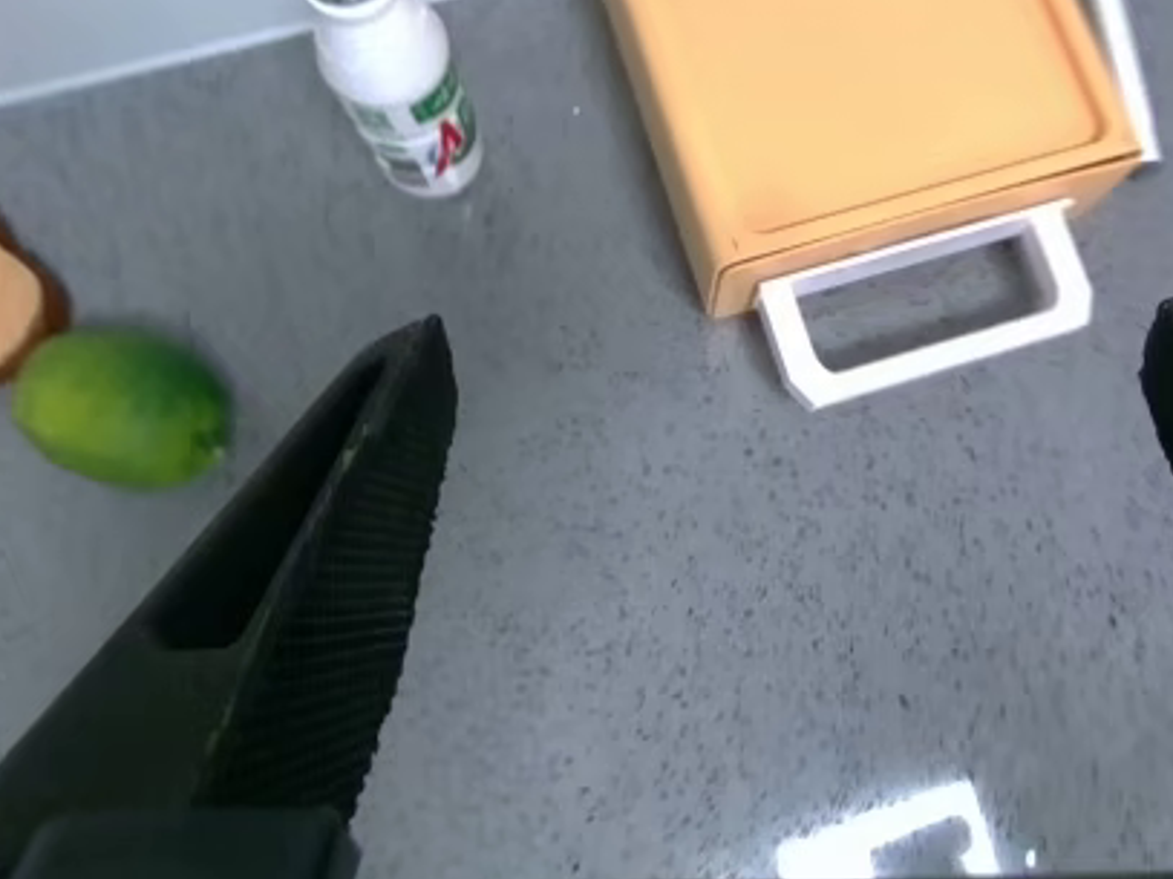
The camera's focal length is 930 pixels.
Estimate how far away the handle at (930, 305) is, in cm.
42.8
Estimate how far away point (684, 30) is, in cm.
40.0
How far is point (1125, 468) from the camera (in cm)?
44.8
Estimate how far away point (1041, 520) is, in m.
0.44
